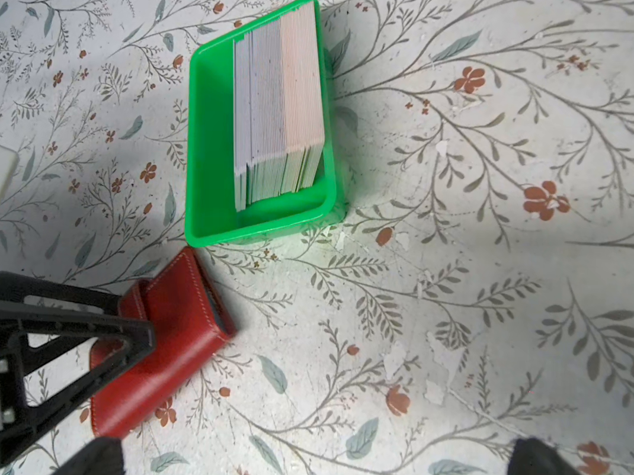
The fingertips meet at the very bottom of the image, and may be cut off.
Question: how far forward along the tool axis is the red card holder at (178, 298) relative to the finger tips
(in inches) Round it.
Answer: 6 inches

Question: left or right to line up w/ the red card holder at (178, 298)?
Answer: Left

